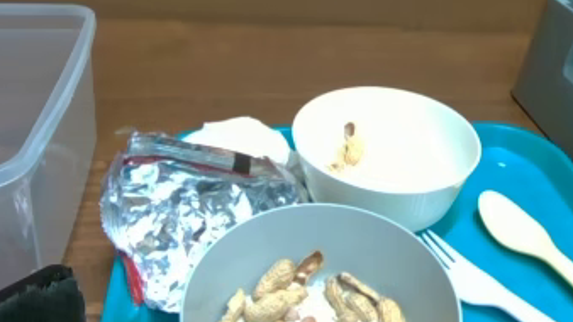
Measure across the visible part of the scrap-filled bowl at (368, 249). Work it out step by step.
True size ≈ 12.1 cm
Edge pixels: (182, 303), (458, 303)
Apparent size = 458 − 182 = 276 px
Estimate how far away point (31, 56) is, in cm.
35.9
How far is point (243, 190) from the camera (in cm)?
29.4
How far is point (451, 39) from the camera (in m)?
0.62
